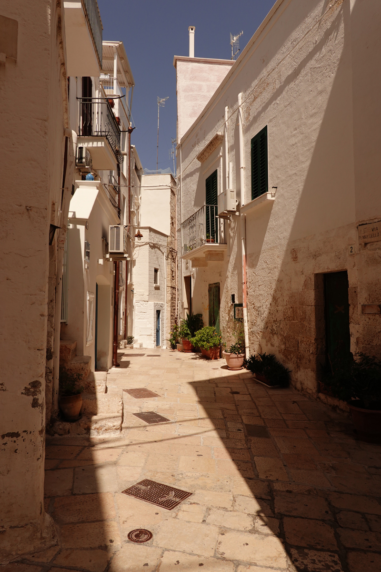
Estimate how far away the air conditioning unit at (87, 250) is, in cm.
626.2
